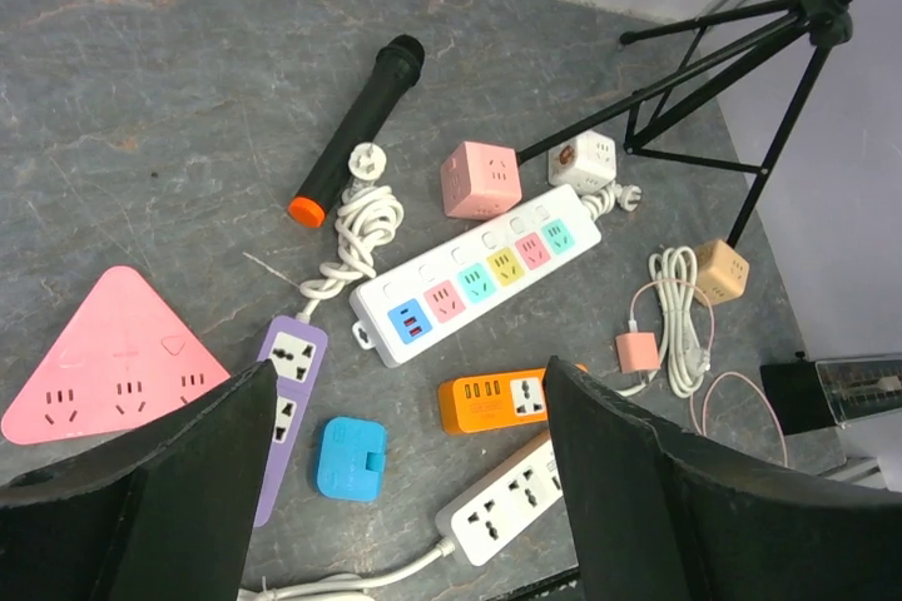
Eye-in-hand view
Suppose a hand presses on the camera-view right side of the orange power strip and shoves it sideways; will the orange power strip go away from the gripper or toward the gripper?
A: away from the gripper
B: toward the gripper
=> B: toward the gripper
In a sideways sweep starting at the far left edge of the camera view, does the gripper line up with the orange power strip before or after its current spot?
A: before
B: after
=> B: after
